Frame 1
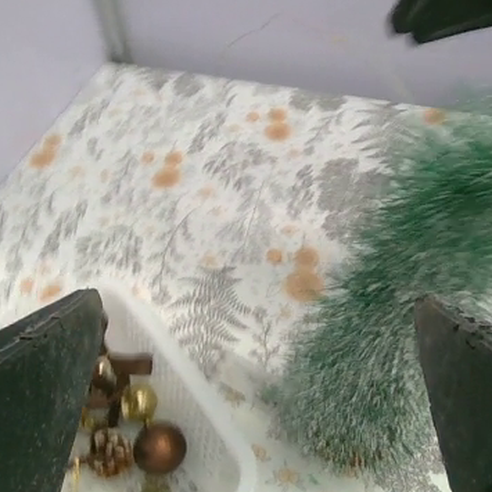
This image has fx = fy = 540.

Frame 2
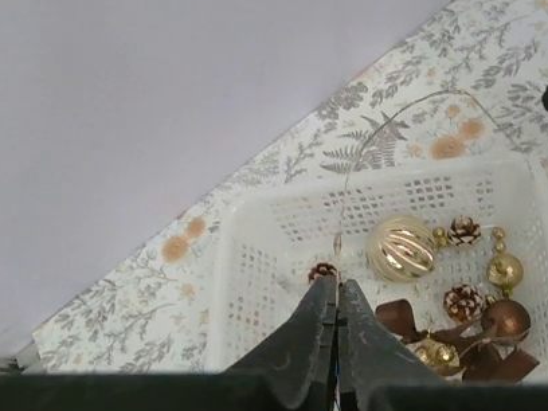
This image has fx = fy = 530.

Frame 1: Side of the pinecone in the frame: left.
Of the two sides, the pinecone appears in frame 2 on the right.
